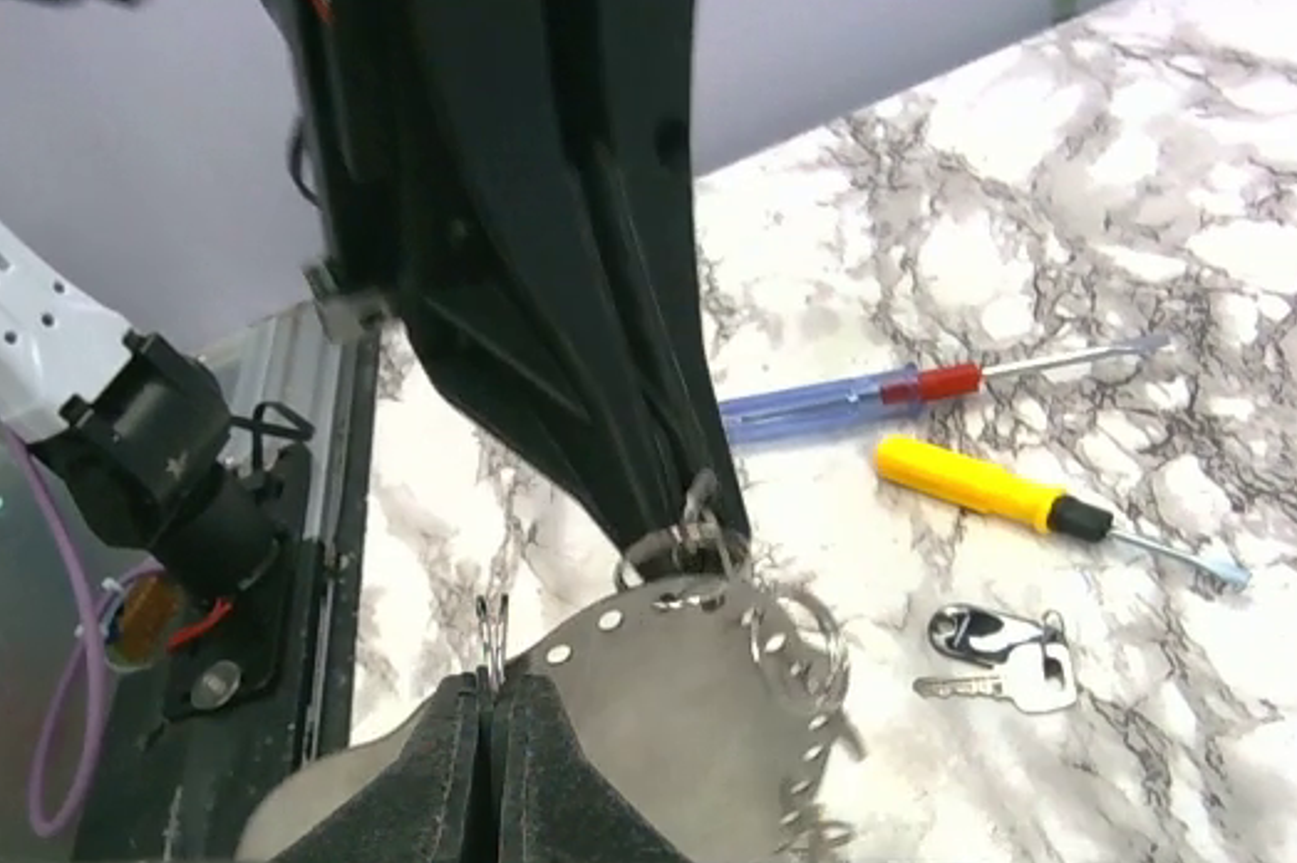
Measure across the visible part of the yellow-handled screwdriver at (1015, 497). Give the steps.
Physical size ≈ 14.4 cm
Edge pixels: (876, 451), (1248, 575)
Size in pixels = √((1248 - 876)² + (575 - 451)²) = 392 px
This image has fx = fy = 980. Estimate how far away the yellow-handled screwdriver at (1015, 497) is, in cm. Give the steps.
Depth = focal length · physical size / size in pixels = 980 · 14.4 / 392 = 36.0 cm
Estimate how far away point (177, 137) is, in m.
0.68
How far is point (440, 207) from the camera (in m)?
0.18
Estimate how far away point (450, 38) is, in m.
0.15
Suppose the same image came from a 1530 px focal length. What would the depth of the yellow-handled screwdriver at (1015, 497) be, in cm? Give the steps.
Depth = focal length · physical size / size in pixels = 1530 · 14.4 / 392 = 56.2 cm
